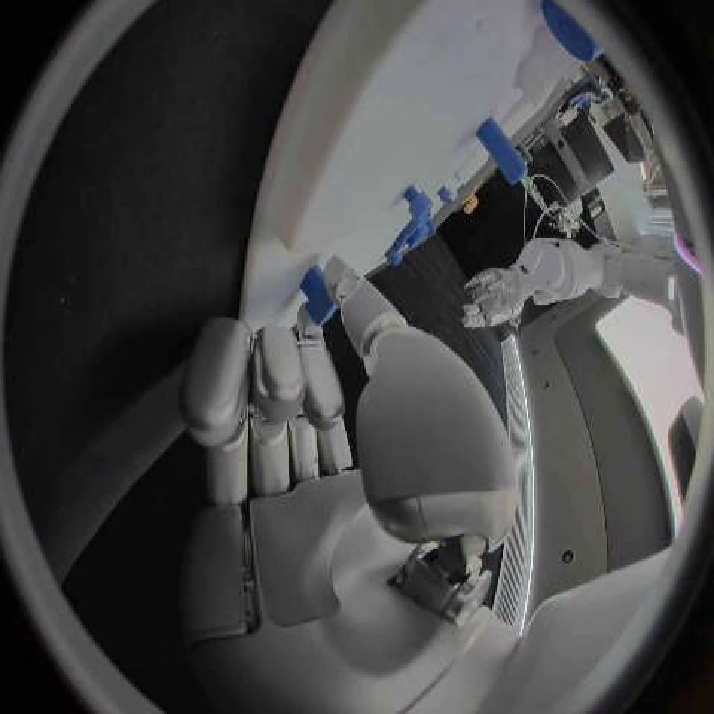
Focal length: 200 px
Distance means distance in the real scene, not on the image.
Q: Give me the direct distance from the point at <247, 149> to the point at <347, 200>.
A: 36 millimetres.
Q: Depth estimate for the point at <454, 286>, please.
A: 1936 millimetres.
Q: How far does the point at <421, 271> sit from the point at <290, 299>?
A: 1623 millimetres.
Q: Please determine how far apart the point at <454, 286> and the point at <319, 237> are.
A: 2246 millimetres.
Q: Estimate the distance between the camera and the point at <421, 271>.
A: 1539 millimetres.
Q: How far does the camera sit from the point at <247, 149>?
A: 39 millimetres.
